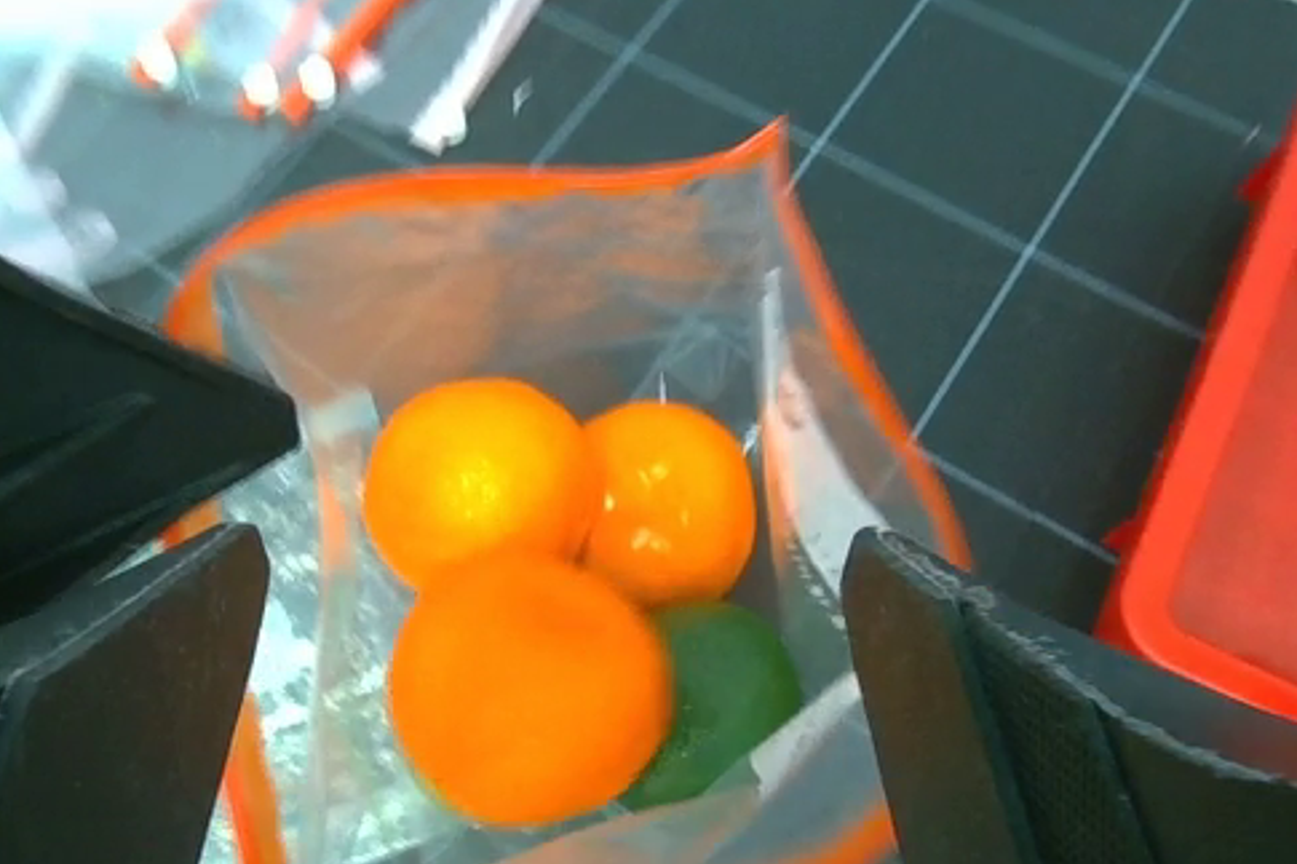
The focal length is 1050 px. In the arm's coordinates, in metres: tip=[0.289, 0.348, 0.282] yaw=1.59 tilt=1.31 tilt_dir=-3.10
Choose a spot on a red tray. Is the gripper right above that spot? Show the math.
Red tray: pixel (1287, 520)
Going straight down, the gripper lands at: (605, 718)
Offset right in the image ≈ 0.252 m
Offset up in the image ≈ 0.092 m
Image right, in the arm's axes = (cos(yaw), sin(yaw)) = (cos(1.59), sin(1.59)) = (-0.019, 1.000)
Image up, in the arm's axes = (-sin(yaw), cos(yaw)) = (-1.000, -0.019)
Move = offset right * image right + offset up * image up = 0.252 * (-0.019, 1.000) + 0.092 * (-1.000, -0.019) = (-0.097, 0.250) m
Target = tip + move = (0.289, 0.348) + (-0.097, 0.250) = (0.192, 0.598) m
Distance to move = sqrt((-0.097)^2 + 0.250^2) = 0.268 m
Lined up (within 0.02 m)? 0.268 >= 0.02, so no
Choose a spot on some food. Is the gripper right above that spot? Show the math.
Food: pixel (480, 474)
Going straight down, the gripper lands at: (605, 718)
Offset right in the image ≈ -0.039 m
Offset up in the image ≈ 0.076 m
Image right, in the arm's axes = (cos(yaw), sin(yaw)) = (cos(1.59), sin(1.59)) = (-0.019, 1.000)
Image up, in the arm's axes = (-sin(yaw), cos(yaw)) = (-1.000, -0.019)
Move = offset right * image right + offset up * image up = -0.039 * (-0.019, 1.000) + 0.076 * (-1.000, -0.019) = (-0.075, -0.040) m
Target = tip + move = (0.289, 0.348) + (-0.075, -0.040) = (0.214, 0.308) m
Distance to move = sqrt((-0.075)^2 + (-0.040)^2) = 0.085 m
Lined up (within 0.02 m)? 0.085 >= 0.02, so no
